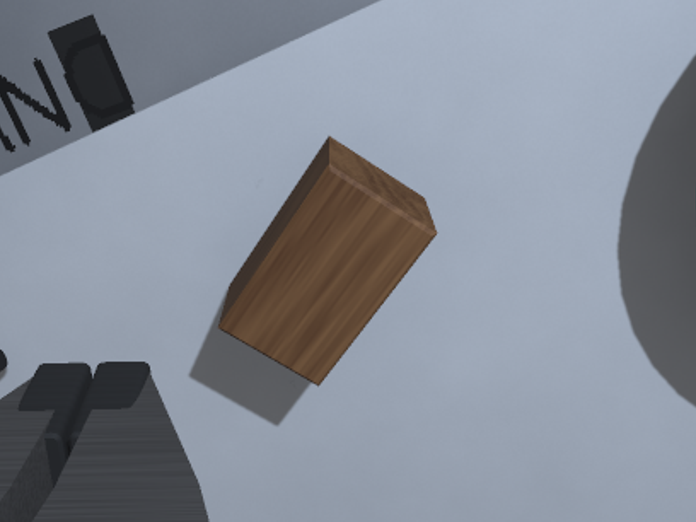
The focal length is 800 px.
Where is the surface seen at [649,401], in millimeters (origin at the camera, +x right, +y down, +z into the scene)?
(90, 42, 245)

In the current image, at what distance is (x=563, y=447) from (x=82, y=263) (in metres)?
0.156

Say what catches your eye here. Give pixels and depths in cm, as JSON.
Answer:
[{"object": "block", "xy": [326, 263], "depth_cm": 19.4}]

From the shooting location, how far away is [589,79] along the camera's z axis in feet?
0.685

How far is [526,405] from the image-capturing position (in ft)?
0.803

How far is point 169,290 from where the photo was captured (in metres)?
0.228

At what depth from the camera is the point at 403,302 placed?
231 mm

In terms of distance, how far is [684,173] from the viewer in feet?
0.718

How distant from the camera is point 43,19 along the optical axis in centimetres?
20.1

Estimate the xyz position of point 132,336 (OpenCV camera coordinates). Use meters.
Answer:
(-0.065, 0.023, 0.233)

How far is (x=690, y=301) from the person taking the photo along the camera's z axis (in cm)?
23.3

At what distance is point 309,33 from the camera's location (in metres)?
0.203
